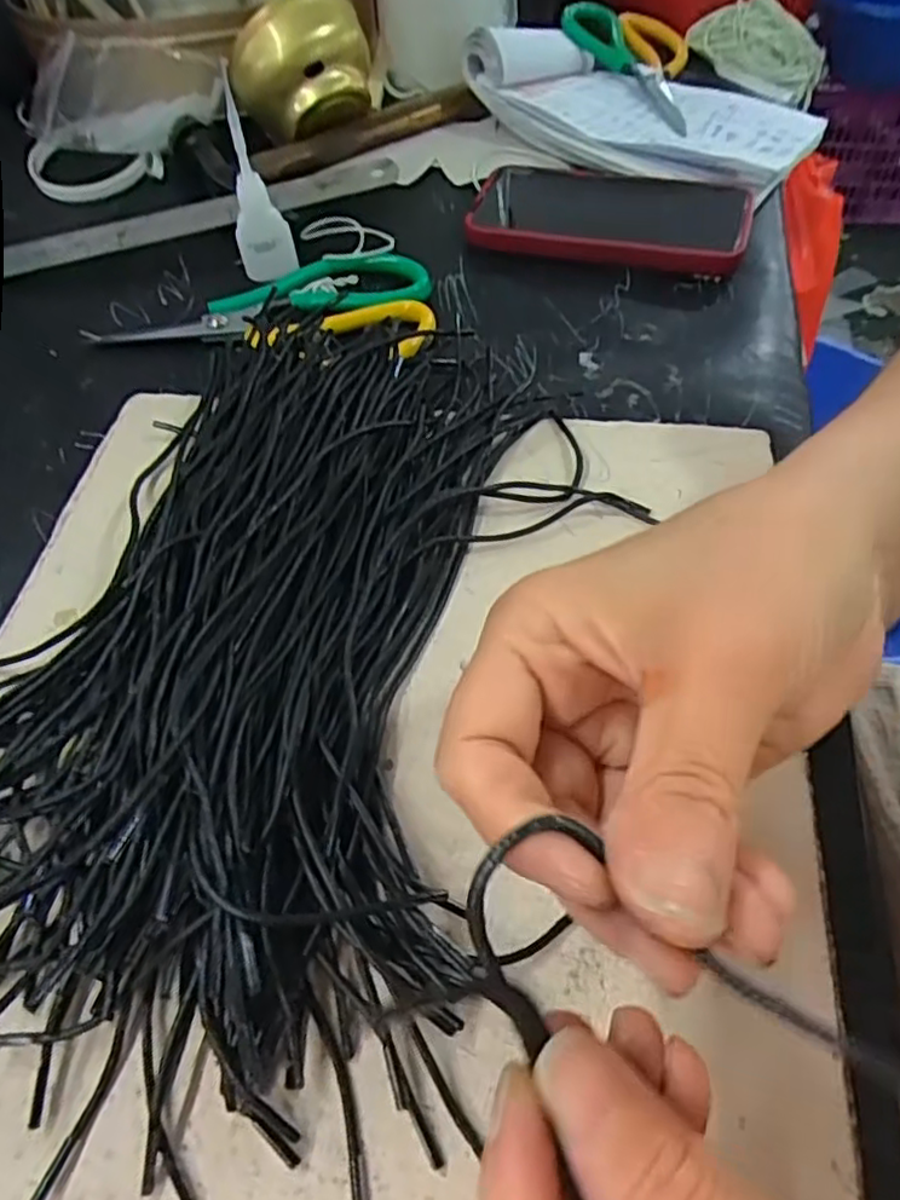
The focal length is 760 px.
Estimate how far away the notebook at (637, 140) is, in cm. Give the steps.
Edge pixels: (465, 41), (807, 156)
Actual size ≈ 24.2 cm
Size in the image = sqrt((807 - 465)^2 + (156 - 41)^2) = 361 px
Distance = focal length * actual size / size in the image = 760 * 24.2 / 361 = 50.9 cm
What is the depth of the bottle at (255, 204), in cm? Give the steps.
Edge pixels: (221, 60), (292, 272)
Actual size ≈ 12.4 cm
Size in the image = sqrt((292 - 221)^2 + (272 - 60)^2) = 224 px
Distance = focal length * actual size / size in the image = 760 * 12.4 / 224 = 42.1 cm
